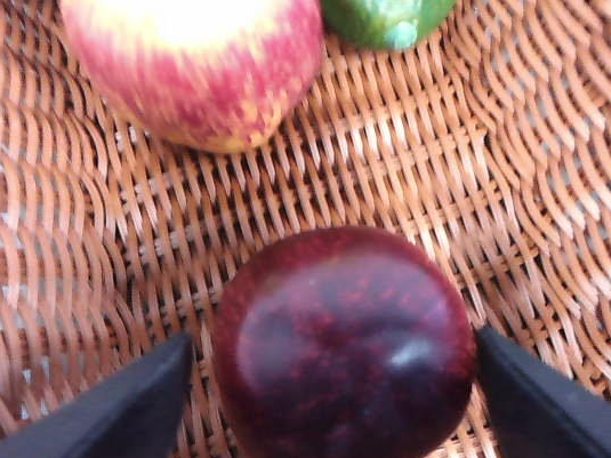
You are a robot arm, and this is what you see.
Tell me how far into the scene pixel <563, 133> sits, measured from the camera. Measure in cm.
14.9cm
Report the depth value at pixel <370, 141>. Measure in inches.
7.1in
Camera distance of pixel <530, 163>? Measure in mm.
163mm
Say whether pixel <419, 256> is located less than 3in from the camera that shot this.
no
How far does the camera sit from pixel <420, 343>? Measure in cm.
10.4cm
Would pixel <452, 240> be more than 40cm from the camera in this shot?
no
